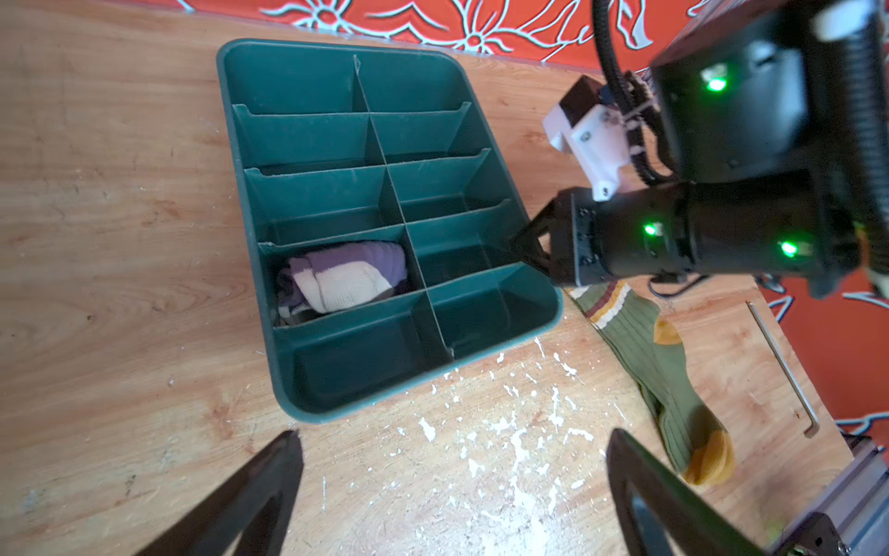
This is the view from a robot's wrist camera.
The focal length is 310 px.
Operator: Horizontally speaking, is the olive sock at pixel 659,356 between the rolled purple sock at pixel 346,279 and the right edge of the image?
Robot: yes
Operator: Someone says the rolled purple sock at pixel 346,279 is nearer to the camera than the olive sock at pixel 659,356. Are they right?
Robot: yes
Operator: After spinning the image half a turn, is the olive sock at pixel 659,356 on the left-hand side?
Robot: yes
